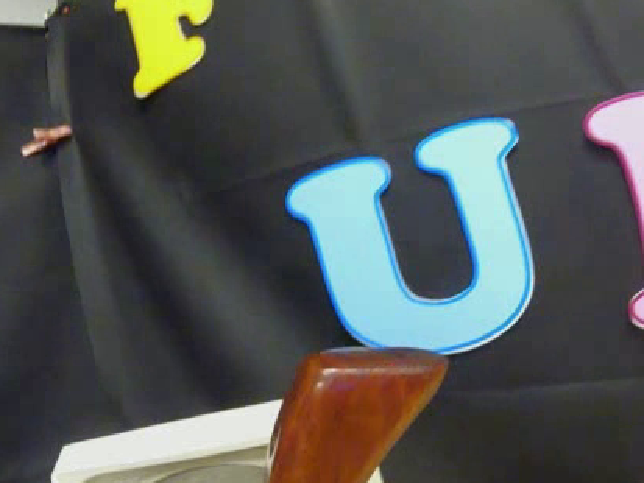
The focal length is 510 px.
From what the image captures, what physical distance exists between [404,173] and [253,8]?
1.358 ft

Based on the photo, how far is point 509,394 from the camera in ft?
2.005

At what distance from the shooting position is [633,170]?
0.506 m

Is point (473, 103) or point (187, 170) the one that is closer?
point (473, 103)

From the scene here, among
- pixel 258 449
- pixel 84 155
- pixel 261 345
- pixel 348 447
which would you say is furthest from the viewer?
pixel 84 155

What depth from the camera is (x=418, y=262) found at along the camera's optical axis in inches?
25.76

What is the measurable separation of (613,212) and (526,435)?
0.353 meters

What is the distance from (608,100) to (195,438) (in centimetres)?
59.1

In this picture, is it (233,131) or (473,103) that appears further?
(233,131)

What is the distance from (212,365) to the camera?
75.3cm

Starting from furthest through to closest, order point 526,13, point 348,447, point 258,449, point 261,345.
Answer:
point 261,345
point 526,13
point 258,449
point 348,447

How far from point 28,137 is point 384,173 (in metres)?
0.721

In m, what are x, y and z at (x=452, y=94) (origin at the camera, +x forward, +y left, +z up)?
(0.627, -0.173, 0.226)

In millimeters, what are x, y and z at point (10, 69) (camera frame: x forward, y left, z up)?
(905, 677, 472)

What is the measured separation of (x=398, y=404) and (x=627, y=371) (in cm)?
58.2

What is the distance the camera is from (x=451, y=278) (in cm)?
63.6

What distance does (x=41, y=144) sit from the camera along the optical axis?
0.855m

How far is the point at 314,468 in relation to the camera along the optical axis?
89 mm

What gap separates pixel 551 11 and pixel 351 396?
652mm

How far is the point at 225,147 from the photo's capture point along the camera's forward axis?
0.753 metres

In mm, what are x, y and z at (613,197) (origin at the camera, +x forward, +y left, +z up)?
(524, -345, 73)

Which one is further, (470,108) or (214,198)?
(214,198)

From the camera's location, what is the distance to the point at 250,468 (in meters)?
0.280
